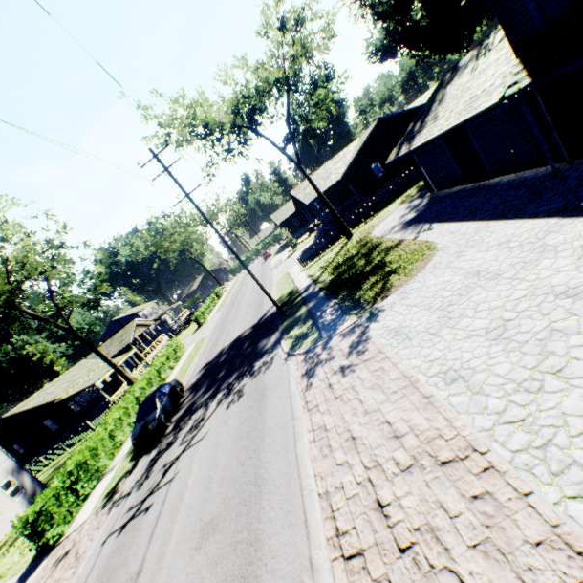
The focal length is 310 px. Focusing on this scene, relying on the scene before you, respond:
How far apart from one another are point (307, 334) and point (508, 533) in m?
10.4

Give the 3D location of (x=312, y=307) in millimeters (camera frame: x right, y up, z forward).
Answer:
(1149, -899, 17109)

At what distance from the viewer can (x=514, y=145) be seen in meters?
13.3

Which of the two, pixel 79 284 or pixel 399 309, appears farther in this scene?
pixel 79 284

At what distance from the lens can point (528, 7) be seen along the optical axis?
9.59 m

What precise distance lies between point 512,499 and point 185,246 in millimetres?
72683

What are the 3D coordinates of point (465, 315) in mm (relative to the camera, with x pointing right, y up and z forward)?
(4620, -653, 8078)

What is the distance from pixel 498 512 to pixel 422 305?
255 inches

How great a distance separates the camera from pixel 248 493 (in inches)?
307

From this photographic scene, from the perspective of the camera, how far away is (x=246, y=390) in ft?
44.4

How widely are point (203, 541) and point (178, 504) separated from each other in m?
2.57

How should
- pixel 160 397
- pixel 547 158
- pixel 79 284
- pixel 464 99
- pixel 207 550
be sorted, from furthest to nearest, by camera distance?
1. pixel 79 284
2. pixel 160 397
3. pixel 464 99
4. pixel 547 158
5. pixel 207 550

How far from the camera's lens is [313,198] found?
3202 cm

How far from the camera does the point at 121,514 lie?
1136 cm

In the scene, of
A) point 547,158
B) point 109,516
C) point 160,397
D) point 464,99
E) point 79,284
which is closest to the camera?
point 547,158

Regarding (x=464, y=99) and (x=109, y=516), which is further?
(x=464, y=99)

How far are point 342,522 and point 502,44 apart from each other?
63.6 feet

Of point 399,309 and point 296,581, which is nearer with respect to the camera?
point 296,581

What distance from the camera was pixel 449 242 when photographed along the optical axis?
12.6 metres

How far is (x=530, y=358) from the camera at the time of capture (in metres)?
5.80

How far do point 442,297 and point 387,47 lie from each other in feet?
143

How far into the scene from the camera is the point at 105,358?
94.1 ft

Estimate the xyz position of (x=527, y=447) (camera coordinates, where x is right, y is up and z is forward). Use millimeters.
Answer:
(3580, -2379, 4599)
